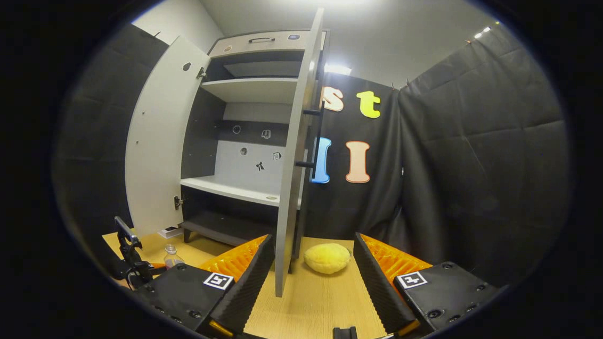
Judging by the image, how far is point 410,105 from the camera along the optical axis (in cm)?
94.1

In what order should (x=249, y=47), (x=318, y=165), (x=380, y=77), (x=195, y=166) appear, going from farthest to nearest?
(x=380, y=77) → (x=318, y=165) → (x=195, y=166) → (x=249, y=47)

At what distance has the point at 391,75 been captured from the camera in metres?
1.261

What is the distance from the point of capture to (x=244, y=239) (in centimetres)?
57.8

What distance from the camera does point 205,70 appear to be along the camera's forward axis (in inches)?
24.18

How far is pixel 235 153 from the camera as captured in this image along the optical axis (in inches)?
35.16

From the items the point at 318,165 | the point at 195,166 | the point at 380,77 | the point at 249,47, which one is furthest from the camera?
the point at 380,77

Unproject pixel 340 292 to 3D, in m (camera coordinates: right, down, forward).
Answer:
(0.132, 0.523, 0.462)

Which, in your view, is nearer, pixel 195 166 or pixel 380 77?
pixel 195 166

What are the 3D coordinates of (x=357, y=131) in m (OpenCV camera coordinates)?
(0.374, -0.290, 1.065)

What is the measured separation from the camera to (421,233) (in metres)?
0.716

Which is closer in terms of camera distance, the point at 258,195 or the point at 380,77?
the point at 258,195

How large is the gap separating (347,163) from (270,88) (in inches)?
26.71

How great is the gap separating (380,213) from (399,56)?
1.878 metres

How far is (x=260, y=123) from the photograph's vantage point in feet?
2.903

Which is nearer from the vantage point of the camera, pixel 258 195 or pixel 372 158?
pixel 258 195

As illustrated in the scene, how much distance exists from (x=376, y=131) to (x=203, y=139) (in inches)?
42.84

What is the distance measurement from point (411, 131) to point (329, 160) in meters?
0.610

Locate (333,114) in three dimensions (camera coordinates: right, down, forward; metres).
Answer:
(0.214, -0.422, 1.071)

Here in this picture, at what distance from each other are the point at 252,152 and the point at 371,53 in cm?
166.2

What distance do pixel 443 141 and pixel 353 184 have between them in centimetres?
62.1

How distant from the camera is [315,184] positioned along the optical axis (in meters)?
1.035

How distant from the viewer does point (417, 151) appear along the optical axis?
0.871 metres
